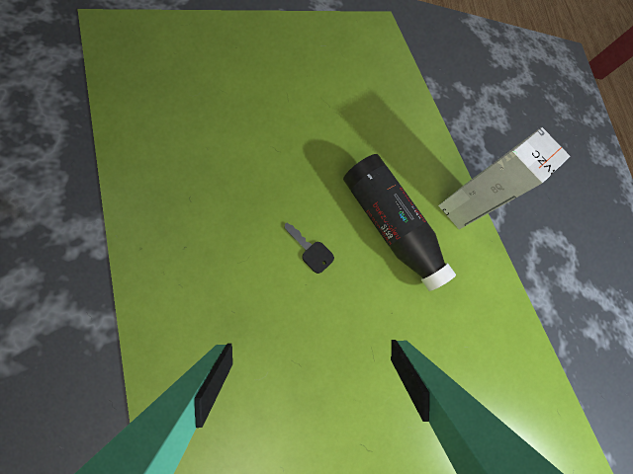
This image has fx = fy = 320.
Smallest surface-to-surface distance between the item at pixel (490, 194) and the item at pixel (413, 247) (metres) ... 0.049
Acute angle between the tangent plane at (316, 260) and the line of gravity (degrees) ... 90
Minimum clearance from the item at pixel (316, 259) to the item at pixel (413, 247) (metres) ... 0.052
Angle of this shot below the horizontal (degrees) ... 66
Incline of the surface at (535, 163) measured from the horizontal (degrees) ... 0
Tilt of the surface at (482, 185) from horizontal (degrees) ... 90
